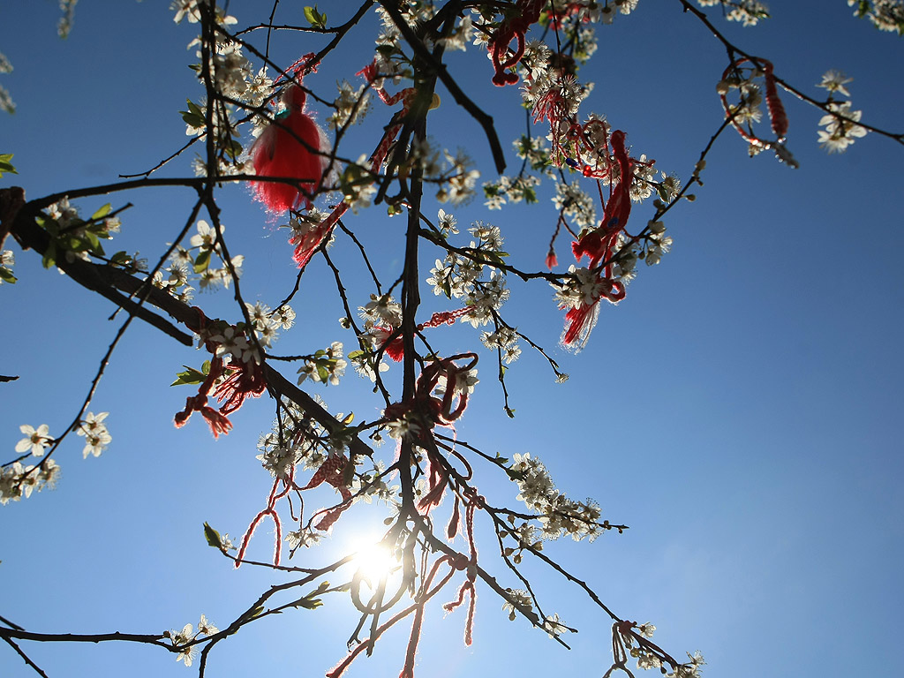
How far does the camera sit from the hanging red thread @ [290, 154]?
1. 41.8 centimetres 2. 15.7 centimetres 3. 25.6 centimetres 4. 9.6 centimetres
1. 41.8 centimetres

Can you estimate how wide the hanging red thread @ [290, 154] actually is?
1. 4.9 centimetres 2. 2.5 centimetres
1. 4.9 centimetres

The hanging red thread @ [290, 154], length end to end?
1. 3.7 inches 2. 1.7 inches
1. 3.7 inches

